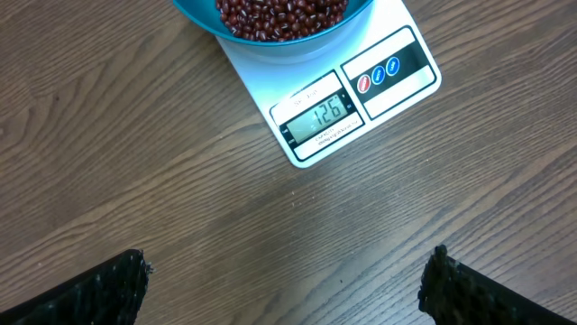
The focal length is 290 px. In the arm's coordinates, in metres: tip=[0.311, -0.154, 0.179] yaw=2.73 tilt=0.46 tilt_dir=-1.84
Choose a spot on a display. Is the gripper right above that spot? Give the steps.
Display: at (321, 116)
Going straight down, the gripper lands at: (301, 198)
Error right in the image ≈ 0.016 m
Error up in the image ≈ 0.075 m
Image right, in the arm's axes = (cos(yaw), sin(yaw)) = (cos(2.73), sin(2.73)) = (-0.916, 0.400)
Image up, in the arm's axes = (-sin(yaw), cos(yaw)) = (-0.400, -0.916)
Move = error right × image right + error up × image up = 0.016 × (-0.916, 0.400) + 0.075 × (-0.400, -0.916) = (-0.045, -0.062) m
Goal = tip + move = (0.311, -0.154) + (-0.045, -0.062) = (0.266, -0.216) m
Length of the move = √((-0.045)² + (-0.062)²) = 0.077 m
Lined up (within 0.02 m)? 0.077 ≥ 0.02, so no
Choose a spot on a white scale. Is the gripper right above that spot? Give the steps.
White scale: at (327, 91)
Going straight down, the gripper lands at: (301, 198)
Error right in the image ≈ 0.022 m
Error up in the image ≈ 0.096 m
Image right, in the arm's axes = (cos(yaw), sin(yaw)) = (cos(2.73), sin(2.73)) = (-0.916, 0.400)
Image up, in the arm's axes = (-sin(yaw), cos(yaw)) = (-0.400, -0.916)
Move = error right × image right + error up × image up = 0.022 × (-0.916, 0.400) + 0.096 × (-0.400, -0.916) = (-0.059, -0.079) m
Goal = tip + move = (0.311, -0.154) + (-0.059, -0.079) = (0.252, -0.233) m
Length of the move = √((-0.059)² + (-0.079)²) = 0.099 m
Lined up (within 0.02 m)? 0.099 ≥ 0.02, so no
